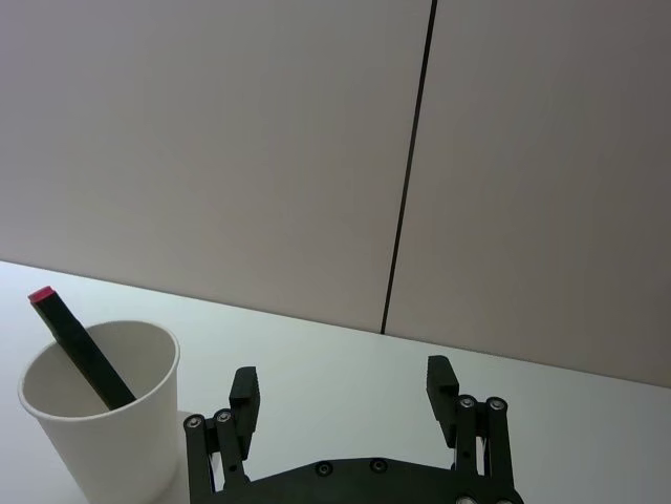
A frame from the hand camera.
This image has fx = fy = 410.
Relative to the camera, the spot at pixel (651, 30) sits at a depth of 295 mm.
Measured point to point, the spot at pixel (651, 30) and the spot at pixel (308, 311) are 394 mm apart.
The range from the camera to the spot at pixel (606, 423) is 393 mm.
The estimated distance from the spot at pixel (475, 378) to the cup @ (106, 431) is 340 mm.
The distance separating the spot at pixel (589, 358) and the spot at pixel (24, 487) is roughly 526 mm.
